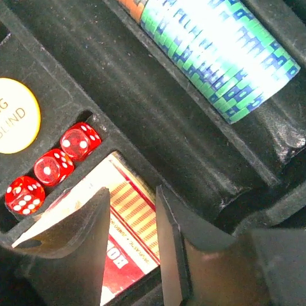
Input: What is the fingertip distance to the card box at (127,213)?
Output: 1.4 centimeters
